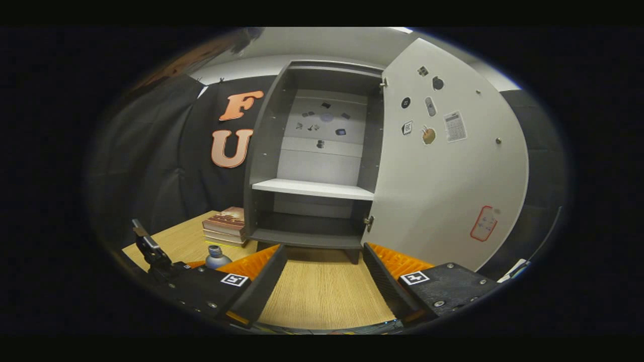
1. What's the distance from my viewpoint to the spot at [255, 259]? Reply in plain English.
Looks like 10.6 centimeters.
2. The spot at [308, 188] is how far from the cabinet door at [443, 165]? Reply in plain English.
~32.6 centimeters
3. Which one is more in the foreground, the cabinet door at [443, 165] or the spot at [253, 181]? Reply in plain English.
Looks like the cabinet door at [443, 165].
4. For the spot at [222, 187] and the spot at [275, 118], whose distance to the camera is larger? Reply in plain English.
The spot at [222, 187].
